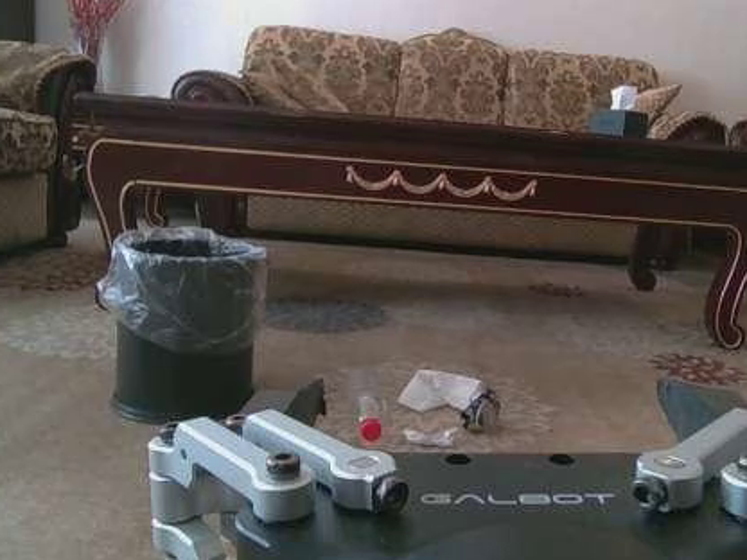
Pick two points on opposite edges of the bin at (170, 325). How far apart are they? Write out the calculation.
Actual size ≈ 21.1 cm
Edge pixels: (117, 325), (259, 325)
Size in the image = 259 − 117 = 142 px
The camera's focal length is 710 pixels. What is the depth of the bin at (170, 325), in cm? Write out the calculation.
Distance from the camera = focal length × actual size / size in the image = 710 × 21.1 / 142 = 105.5 cm
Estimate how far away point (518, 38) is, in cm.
366.9
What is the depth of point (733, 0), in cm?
368.0
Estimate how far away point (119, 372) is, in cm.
109.9
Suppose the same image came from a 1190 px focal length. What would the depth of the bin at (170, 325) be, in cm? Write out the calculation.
Distance from the camera = focal length × actual size / size in the image = 1190 × 21.1 / 142 = 176.8 cm
